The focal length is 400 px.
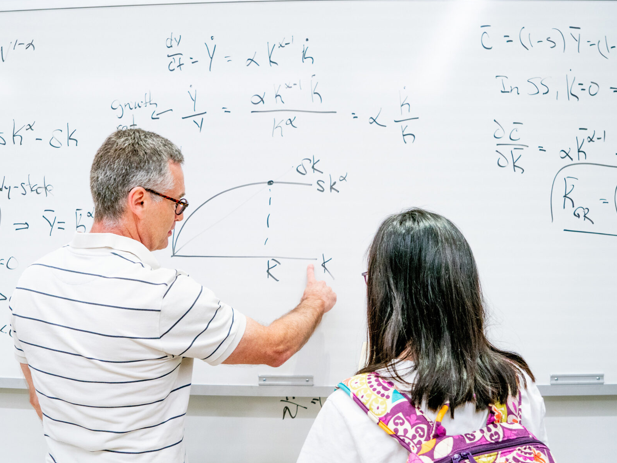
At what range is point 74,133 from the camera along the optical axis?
46.0 inches

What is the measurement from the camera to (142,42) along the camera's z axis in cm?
117

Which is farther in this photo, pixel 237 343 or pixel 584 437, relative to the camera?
pixel 584 437

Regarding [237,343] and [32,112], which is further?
[32,112]

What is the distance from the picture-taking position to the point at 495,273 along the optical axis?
1215mm

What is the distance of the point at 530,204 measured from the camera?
4.00ft

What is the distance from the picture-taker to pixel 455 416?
2.04 feet

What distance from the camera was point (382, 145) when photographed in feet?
3.90

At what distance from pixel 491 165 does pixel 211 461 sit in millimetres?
1231

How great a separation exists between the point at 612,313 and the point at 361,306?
0.74m

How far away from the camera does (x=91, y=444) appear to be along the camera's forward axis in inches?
30.0

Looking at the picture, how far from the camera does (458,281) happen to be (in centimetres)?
67

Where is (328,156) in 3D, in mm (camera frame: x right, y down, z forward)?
(54, -222, 1179)

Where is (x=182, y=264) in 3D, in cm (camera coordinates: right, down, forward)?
(-38, 10, 116)

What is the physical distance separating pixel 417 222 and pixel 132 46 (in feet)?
3.38

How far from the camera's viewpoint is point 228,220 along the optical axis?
117cm

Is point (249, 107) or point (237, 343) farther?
point (249, 107)

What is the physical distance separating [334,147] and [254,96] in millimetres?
284

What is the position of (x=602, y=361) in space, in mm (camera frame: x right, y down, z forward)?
(862, 384, 1233)

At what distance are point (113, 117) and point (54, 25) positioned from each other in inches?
13.6

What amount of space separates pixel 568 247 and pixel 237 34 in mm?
1170
